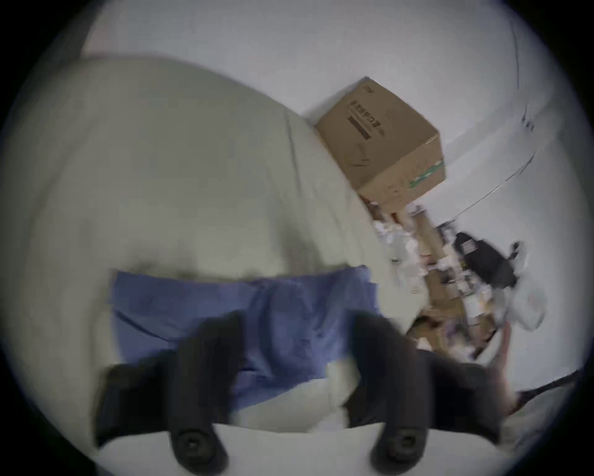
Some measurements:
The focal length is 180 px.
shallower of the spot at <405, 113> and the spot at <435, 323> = the spot at <405, 113>
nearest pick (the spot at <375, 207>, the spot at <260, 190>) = the spot at <260, 190>
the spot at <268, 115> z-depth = 0.572 meters
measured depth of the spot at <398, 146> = 0.622 meters
